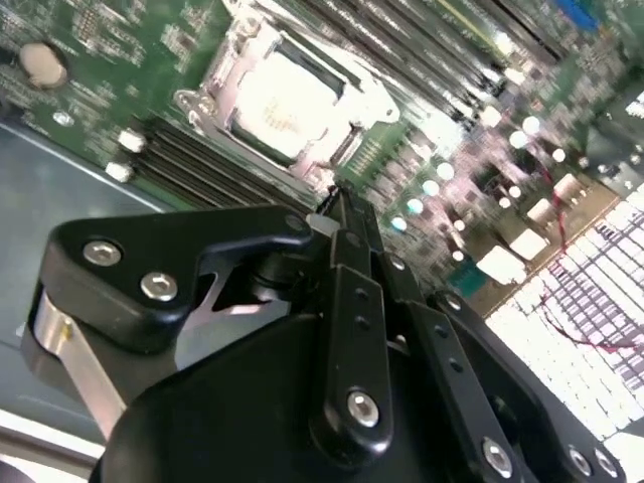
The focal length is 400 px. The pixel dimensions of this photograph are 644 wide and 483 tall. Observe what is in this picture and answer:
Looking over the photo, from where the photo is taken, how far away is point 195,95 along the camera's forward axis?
0.211 metres

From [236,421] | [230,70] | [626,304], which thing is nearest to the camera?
[236,421]

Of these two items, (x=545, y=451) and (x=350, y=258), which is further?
(x=350, y=258)

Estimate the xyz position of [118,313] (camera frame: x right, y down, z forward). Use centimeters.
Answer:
(-3.5, 1.3, 6.9)

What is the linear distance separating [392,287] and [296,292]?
28 millimetres

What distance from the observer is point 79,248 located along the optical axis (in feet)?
0.238

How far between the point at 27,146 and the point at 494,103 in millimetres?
249

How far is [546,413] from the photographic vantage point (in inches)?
3.50

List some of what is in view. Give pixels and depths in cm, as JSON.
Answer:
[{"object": "cpu", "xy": [280, 101], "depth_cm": 20.6}]

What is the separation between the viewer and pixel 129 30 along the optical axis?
19.7cm

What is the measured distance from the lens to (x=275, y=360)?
75 mm

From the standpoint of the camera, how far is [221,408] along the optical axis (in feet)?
0.203

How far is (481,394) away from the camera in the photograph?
0.263 ft

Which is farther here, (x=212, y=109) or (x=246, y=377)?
(x=212, y=109)

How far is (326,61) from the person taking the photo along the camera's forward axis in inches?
7.88

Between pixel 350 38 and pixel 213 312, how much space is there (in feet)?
0.513

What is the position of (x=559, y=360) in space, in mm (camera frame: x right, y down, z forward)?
(114, 58, 187)

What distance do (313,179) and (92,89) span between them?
128mm
